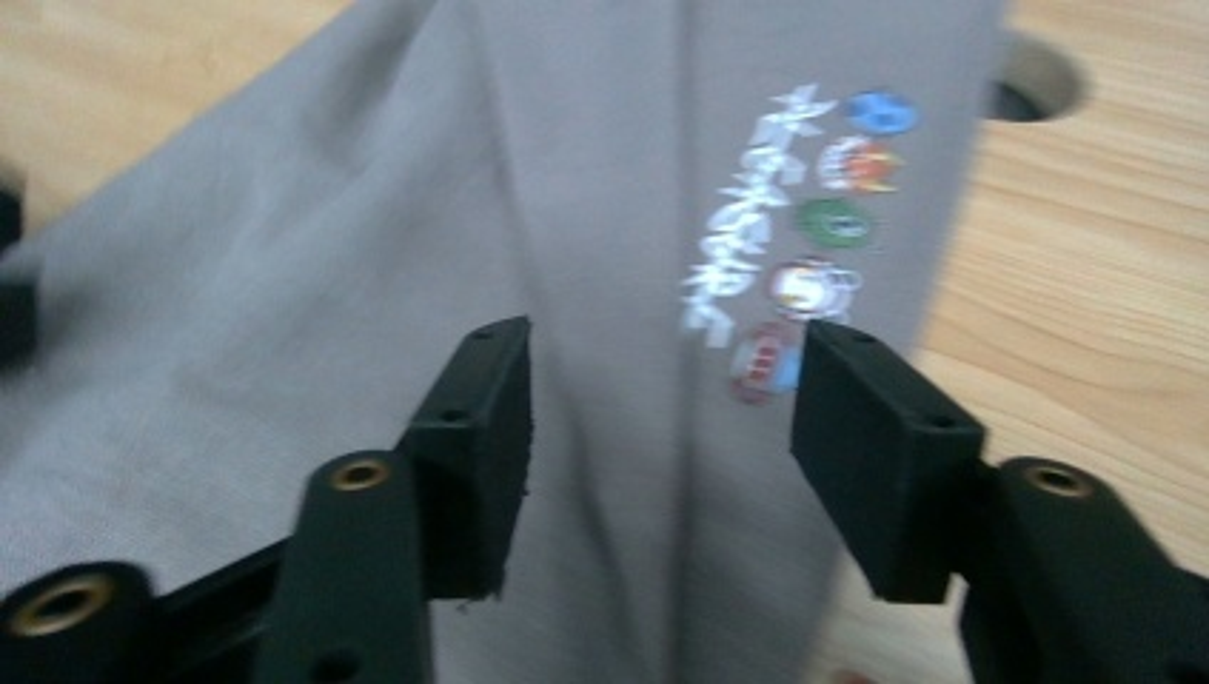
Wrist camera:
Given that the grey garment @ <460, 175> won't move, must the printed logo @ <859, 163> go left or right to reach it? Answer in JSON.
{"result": "left"}
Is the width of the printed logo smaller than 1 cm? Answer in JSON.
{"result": false}
